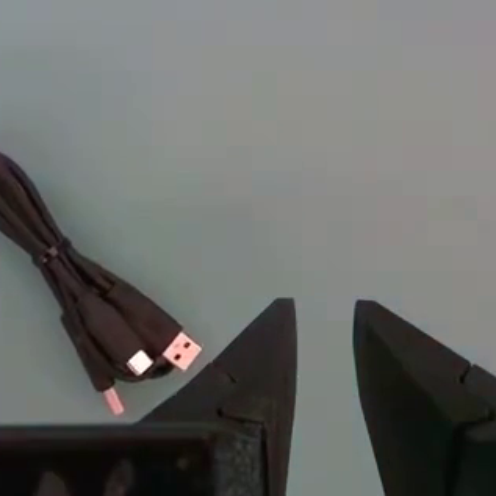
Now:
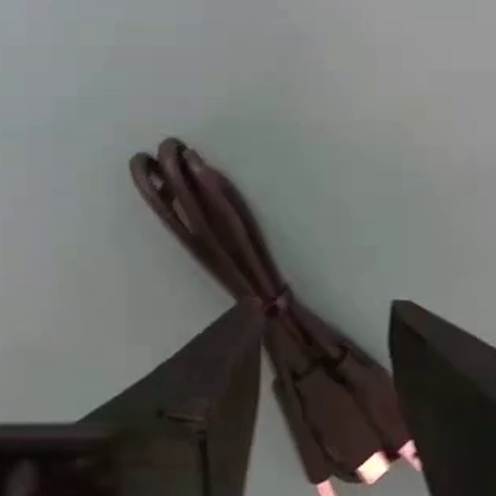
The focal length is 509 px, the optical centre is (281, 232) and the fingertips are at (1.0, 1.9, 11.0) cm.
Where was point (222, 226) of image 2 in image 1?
[10, 194]
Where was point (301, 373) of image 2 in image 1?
[78, 295]
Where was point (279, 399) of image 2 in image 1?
[67, 327]
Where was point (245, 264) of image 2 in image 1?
[29, 223]
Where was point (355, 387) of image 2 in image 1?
[124, 309]
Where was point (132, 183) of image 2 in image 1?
out of view
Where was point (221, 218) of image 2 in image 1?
[9, 189]
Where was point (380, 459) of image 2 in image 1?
[145, 355]
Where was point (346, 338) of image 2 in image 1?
[114, 274]
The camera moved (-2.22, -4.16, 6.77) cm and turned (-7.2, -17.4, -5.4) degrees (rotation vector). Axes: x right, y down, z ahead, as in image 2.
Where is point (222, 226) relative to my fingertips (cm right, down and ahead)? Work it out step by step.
Same point in image 1: (10, 194)
Lens distortion: small
Corrected for the turn = (10, 194) rotated by (7.2, 17.4, 5.4) degrees = (189, 119)
Shift in y = 119 - 226 = -107 px
Pixels from centre = 119 - 232 = -113 px
Depth = (focal length · move down - pixels from centre · move ahead) / shift = (509 · (-4.16) - (-113) · 6.77) / (-107) = (-2117.44 - (-765.01)) / (-107) = -1352.43 / (-107) = 12.6 cm
Right of the camera = (x - centre x) · depth / focal length = (222 - 281) · 12.6 / 509 = -1.5 cm
Down from the camera = (y - centre y) · depth / focal length = (226 - 232) · 12.6 / 509 = -0.1 cm
From the fingertips = (right, down, depth) - fingertips = (-1.5, -0.1, 12.6) - (1.0, 1.9, 11.0) = (-2.5, -2.0, 1.6) cm
Between the fingers? no
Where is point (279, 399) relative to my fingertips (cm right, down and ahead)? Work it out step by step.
Same point in image 1: (67, 327)
Lens distortion: small
Corrected for the turn = (67, 327) rotated by (7.2, 17.4, 5.4) degrees = (230, 245)
Shift in y = 245 - 399 = -154 px
Pixels from centre = 245 - 232 = 13 px
Depth = (focal length · move down - pixels from centre · move ahead) / shift = (509 · (-4.16) - 13 · 6.77) / (-154) = (-2117.44 - 88.01) / (-154) = -2205.45 / (-154) = 14.3 cm
Right of the camera = (x - centre x) · depth / focal length = (279 - 281) · 14.3 / 509 = -0.1 cm
Down from the camera = (y - centre y) · depth / focal length = (399 - 232) · 14.3 / 509 = 4.7 cm
From the fingertips = (right, down, depth) - fingertips = (-0.1, 4.7, 14.3) - (1.0, 1.9, 11.0) = (-1.1, 2.8, 3.3) cm
Between the fingers? no
